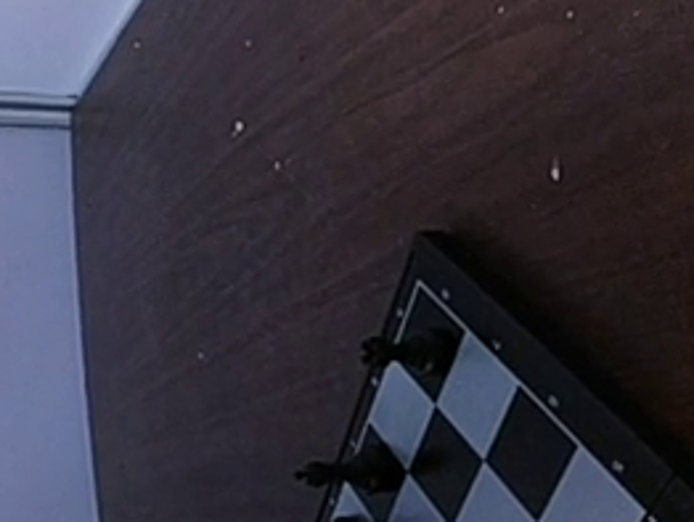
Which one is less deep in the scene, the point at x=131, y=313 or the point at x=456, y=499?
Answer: the point at x=456, y=499
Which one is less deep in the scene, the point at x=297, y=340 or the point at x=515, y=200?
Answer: the point at x=515, y=200
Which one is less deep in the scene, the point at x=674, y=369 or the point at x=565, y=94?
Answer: the point at x=674, y=369
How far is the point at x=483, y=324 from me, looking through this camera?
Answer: about 0.297 metres
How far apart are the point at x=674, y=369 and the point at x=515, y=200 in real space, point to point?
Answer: about 0.089 metres
